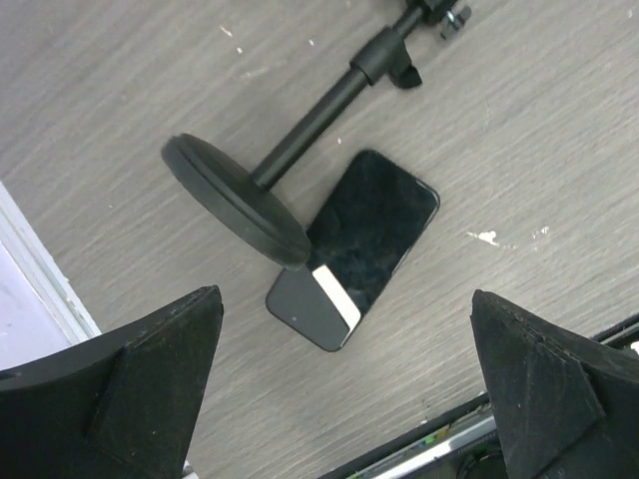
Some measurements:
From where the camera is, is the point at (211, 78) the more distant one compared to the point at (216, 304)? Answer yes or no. yes
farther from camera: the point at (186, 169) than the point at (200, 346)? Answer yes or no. yes
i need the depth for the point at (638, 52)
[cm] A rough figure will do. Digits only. 26
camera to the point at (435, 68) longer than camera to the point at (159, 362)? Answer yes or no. yes
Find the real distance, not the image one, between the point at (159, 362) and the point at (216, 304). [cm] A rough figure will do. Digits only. 4
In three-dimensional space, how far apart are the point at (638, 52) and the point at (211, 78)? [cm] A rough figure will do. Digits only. 30
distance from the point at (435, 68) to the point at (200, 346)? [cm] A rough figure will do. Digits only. 25
